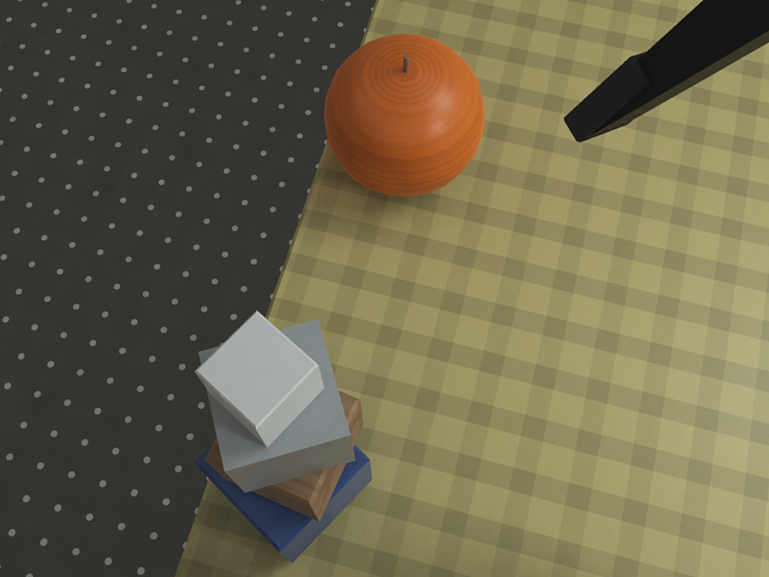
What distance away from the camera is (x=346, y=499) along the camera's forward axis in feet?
1.165

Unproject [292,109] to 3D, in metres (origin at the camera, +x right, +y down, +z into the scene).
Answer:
(-0.153, -0.297, 1.413)

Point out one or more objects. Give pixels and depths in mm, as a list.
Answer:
- cube (261,378): 235 mm

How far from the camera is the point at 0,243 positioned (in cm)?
132.1

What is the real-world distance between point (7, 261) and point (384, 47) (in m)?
1.096

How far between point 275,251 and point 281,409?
108.9 cm

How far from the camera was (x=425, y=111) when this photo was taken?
37.0 centimetres

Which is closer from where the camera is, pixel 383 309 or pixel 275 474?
pixel 275 474

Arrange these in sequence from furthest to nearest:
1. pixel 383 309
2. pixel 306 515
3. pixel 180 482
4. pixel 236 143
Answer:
pixel 236 143 → pixel 180 482 → pixel 383 309 → pixel 306 515

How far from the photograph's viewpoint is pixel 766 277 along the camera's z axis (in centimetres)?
41.1

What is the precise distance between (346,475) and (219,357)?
109 millimetres

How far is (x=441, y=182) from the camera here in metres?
0.396

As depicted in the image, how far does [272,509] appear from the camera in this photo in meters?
0.323

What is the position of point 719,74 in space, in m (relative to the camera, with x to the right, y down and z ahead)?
(0.180, -0.115, 0.457)

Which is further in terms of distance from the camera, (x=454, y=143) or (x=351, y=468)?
(x=454, y=143)

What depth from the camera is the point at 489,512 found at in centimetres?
36.9

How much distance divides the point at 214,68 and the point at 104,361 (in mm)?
532

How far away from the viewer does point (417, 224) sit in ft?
1.388
